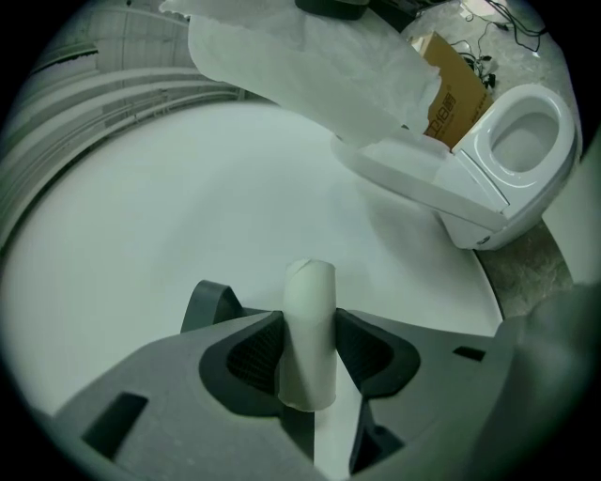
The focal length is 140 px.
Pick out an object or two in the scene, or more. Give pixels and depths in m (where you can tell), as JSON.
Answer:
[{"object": "crumpled white sheet", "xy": [311, 71]}, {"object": "toilet", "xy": [511, 156]}, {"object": "bare pale cardboard tube", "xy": [311, 329], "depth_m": 0.090}]

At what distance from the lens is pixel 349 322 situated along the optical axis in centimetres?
7.9

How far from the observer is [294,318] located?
0.094 meters

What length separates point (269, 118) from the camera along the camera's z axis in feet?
1.753

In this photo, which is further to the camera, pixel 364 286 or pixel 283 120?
pixel 283 120

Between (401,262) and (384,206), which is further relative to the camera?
(384,206)

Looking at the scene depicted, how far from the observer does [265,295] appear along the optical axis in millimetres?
184

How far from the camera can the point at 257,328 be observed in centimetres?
6.6

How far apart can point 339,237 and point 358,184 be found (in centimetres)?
17.3

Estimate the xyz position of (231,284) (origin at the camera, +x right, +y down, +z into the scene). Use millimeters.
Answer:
(-101, 62, 182)

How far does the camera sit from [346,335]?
0.079m

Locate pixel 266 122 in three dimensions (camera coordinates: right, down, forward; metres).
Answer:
(-0.164, -0.520, 0.508)

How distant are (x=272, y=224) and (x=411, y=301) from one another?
28.2 cm

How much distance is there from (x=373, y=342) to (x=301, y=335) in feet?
0.168

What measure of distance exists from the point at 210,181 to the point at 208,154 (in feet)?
0.529

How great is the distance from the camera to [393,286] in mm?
212

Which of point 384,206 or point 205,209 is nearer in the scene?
point 205,209

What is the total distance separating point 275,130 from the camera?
1.513 feet
